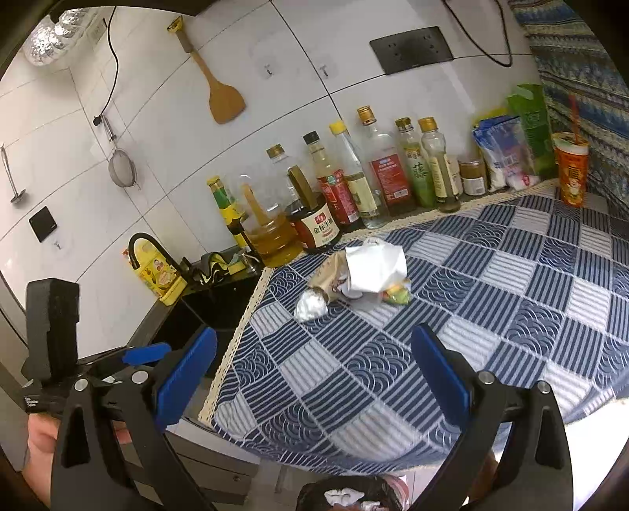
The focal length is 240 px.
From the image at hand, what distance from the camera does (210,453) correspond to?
72.6 centimetres

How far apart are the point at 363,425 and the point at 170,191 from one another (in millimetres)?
810

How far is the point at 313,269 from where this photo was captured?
20.81 inches

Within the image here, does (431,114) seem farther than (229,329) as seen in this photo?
No

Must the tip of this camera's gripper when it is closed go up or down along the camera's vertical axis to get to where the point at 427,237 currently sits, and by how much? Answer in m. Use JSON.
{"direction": "up", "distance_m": 0.082}

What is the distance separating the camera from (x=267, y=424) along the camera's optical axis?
271 millimetres

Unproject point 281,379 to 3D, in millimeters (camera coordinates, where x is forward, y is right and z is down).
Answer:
(329, -45, 177)

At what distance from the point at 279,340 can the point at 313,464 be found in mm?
219

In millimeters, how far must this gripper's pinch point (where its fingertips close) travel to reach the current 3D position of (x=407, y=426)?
187

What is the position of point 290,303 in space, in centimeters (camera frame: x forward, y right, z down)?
(46.9, -4.2, 8.3)

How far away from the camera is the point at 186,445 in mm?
655

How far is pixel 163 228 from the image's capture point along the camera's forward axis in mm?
784

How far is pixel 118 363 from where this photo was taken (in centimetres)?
17.0

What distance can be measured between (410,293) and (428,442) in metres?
0.223

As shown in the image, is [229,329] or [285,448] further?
[229,329]

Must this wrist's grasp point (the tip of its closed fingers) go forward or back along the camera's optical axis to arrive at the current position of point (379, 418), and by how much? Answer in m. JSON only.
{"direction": "forward", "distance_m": 0.094}

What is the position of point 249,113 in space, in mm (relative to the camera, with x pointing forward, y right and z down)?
(497, -150, -359)

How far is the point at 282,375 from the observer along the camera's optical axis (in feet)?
1.103

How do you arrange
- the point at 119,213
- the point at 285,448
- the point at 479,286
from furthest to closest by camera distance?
1. the point at 119,213
2. the point at 479,286
3. the point at 285,448

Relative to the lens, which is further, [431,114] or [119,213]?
[119,213]

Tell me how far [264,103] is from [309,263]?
0.399 metres

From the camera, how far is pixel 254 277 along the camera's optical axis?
639 millimetres

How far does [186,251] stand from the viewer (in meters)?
0.832

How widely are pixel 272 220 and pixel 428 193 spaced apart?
363mm

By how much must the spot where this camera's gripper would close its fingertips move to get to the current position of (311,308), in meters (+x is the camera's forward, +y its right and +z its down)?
(0.247, -0.001, 0.038)

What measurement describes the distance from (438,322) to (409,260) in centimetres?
14.4

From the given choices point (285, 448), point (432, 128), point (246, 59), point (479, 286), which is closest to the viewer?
point (285, 448)
